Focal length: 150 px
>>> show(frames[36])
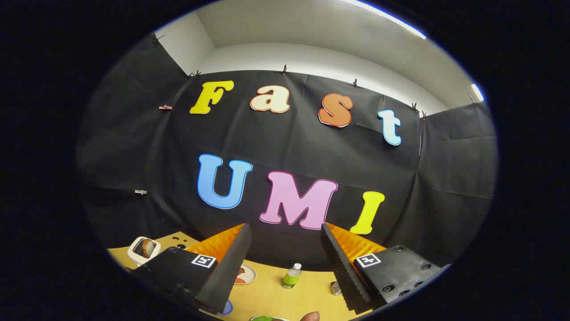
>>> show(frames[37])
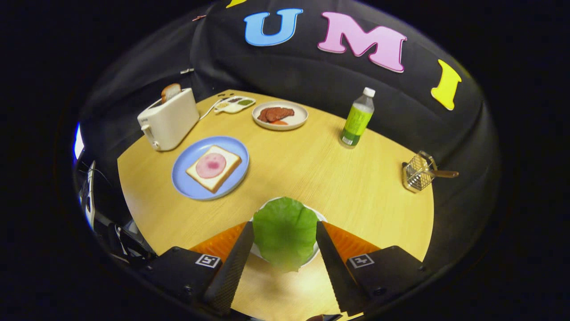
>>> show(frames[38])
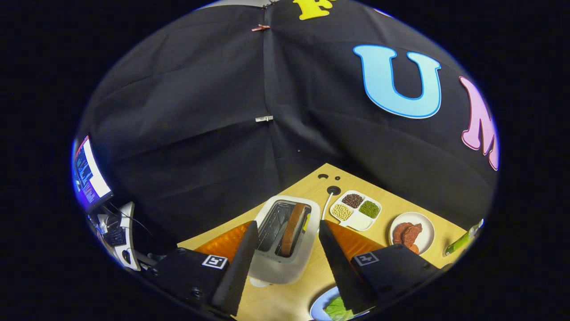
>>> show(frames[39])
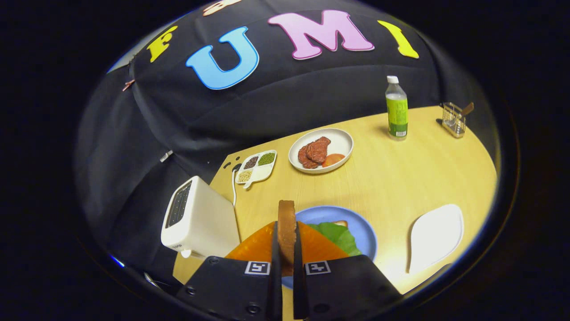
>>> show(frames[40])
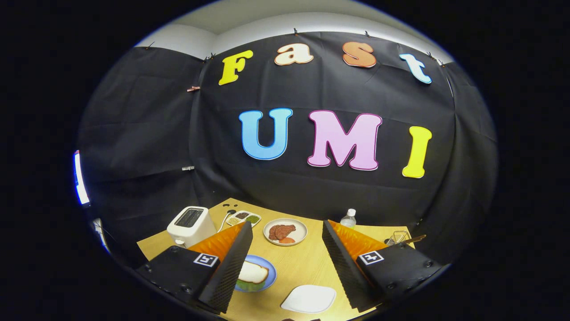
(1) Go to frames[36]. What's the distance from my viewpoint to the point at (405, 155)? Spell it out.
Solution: seven hundred forty-six millimetres
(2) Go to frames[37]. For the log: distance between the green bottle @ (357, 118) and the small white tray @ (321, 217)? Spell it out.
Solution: three hundred one millimetres
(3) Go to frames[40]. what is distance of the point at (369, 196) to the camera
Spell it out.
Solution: six hundred eighty-seven millimetres
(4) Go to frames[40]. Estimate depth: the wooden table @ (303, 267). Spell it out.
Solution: four hundred seven millimetres
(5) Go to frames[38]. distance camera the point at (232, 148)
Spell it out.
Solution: seven hundred forty-five millimetres
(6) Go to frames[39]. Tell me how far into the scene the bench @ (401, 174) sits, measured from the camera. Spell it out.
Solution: two hundred seventy millimetres
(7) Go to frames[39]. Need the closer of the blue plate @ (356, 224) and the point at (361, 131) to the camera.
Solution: the blue plate @ (356, 224)
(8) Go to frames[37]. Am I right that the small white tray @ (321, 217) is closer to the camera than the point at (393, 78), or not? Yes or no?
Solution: yes
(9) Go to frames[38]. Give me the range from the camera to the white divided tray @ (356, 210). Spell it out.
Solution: four hundred thirty-two millimetres
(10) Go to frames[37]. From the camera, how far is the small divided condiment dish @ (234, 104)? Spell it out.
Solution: five hundred seventy millimetres
